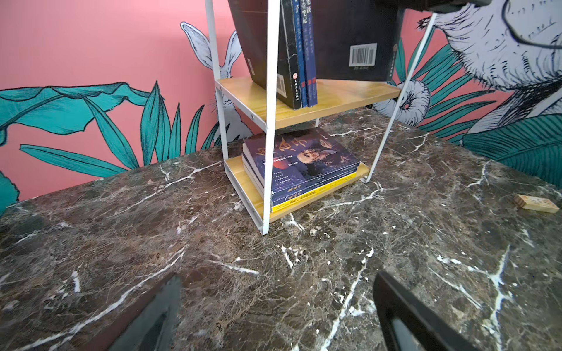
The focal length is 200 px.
Check whether the black wolf-eye book at (x=248, y=11) lies right of the TCP. nope
Forward gap along the approach axis between gripper tips and the black wolf-eye book at (x=248, y=11)? 25.3 centimetres
Does the hand have to go higher or lower in its camera image to point at the black wolf-eye book at (x=248, y=11)? up
